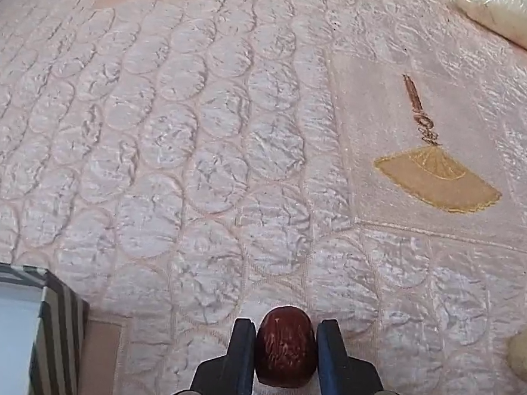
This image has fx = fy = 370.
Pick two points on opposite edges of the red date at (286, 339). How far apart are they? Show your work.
True size ≈ 2.7 cm
Edges: (286, 306), (286, 388)
Apparent size = 388 - 306 = 82 px
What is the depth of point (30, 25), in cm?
21.8
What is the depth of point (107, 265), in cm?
14.0
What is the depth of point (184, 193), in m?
0.158
